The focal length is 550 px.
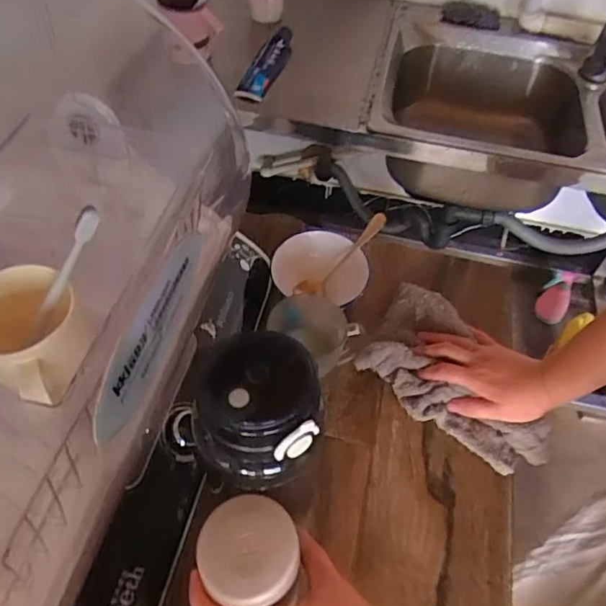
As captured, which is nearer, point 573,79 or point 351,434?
point 351,434

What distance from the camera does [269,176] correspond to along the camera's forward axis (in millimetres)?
1579

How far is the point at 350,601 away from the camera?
393 mm

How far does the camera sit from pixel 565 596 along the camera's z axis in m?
0.679

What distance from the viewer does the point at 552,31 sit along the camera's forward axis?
42.48 inches

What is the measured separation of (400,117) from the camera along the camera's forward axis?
114.9 centimetres

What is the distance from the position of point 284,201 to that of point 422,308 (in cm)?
104.3

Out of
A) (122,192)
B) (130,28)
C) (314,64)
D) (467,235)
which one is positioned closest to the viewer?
(122,192)

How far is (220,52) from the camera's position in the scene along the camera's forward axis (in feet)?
3.289

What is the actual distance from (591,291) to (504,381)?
1171 millimetres

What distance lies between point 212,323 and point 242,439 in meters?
0.276

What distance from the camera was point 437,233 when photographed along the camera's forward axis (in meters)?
1.299

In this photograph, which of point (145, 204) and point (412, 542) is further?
point (145, 204)

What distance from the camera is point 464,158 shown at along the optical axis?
2.913ft

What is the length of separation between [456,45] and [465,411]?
81.1 cm

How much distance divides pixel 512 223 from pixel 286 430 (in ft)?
3.325

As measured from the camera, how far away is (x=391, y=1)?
1113mm

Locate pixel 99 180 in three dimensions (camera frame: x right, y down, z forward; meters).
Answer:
(-0.221, -0.134, 0.598)

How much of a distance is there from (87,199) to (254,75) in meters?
0.469

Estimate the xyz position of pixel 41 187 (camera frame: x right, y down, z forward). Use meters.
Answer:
(-0.269, -0.119, 0.568)

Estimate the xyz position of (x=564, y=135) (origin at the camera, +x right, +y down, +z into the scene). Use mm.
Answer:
(552, -354, 1112)

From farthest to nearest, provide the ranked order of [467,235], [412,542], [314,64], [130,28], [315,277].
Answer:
[467,235], [314,64], [130,28], [315,277], [412,542]

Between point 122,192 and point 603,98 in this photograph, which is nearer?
point 122,192
